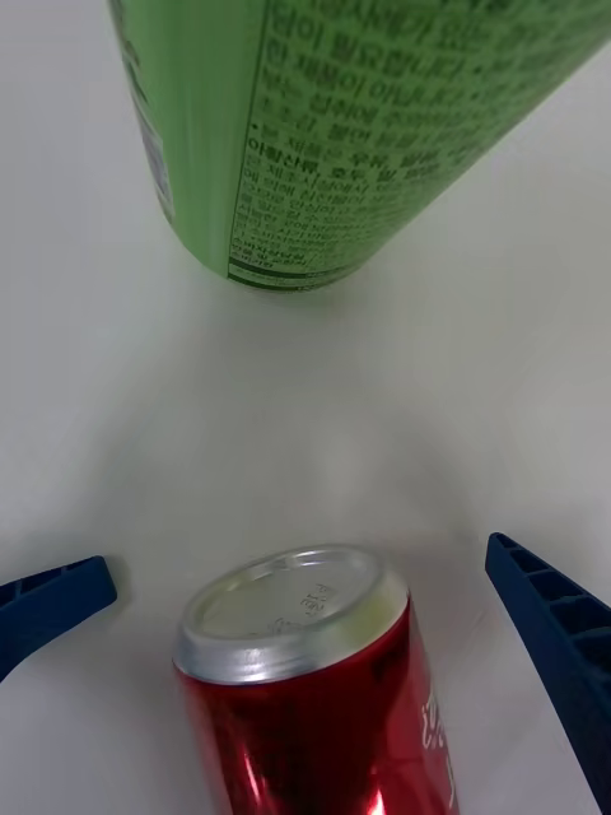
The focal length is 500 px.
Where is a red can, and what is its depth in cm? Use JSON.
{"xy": [307, 699], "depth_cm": 8.4}
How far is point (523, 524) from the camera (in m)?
0.149
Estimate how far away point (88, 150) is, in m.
0.126
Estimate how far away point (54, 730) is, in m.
0.126
